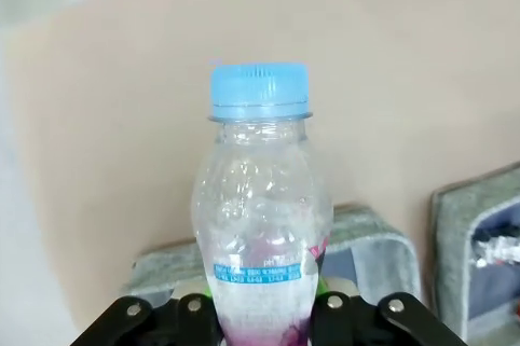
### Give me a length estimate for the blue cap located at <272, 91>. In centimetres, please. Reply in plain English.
I'd put the blue cap located at <272, 91> at 2.7 cm.

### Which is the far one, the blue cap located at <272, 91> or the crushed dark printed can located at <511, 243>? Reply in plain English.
It's the crushed dark printed can.

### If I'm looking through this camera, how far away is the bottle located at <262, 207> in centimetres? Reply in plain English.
Maybe 10.0 cm.

